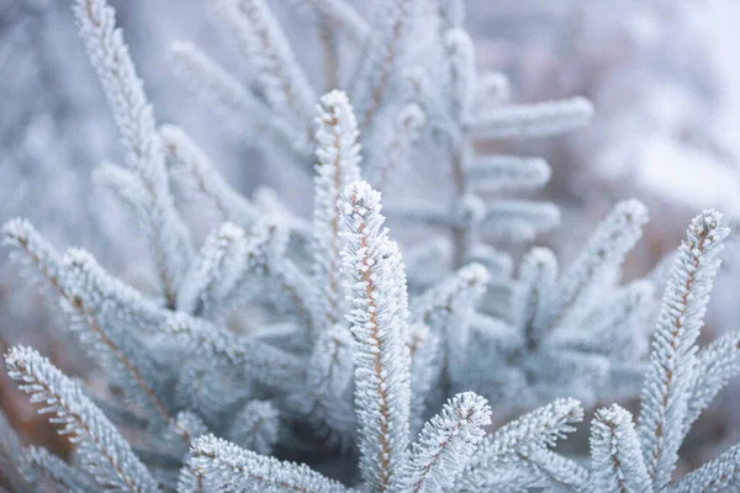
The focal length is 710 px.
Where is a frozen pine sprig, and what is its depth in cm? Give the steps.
Position in the image: (677, 345)
Edges: (653, 486), (709, 210)
Size in the image = sqrt((709 - 653)**2 + (486 - 210)**2) = 282 px
Physical size ~ 14.8 cm
Distance = focal length * physical size / size in the image = 710 * 14.8 / 282 = 37.3 cm
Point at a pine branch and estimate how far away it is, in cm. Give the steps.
Position in the image: (376, 335)
Edges: (364, 183), (389, 488)
Size in the image = sqrt((389 - 364)**2 + (488 - 183)**2) = 306 px
Physical size ~ 14.1 cm
Distance = focal length * physical size / size in the image = 710 * 14.1 / 306 = 32.7 cm
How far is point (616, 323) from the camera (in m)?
0.511
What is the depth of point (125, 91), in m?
0.442
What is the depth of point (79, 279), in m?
0.426
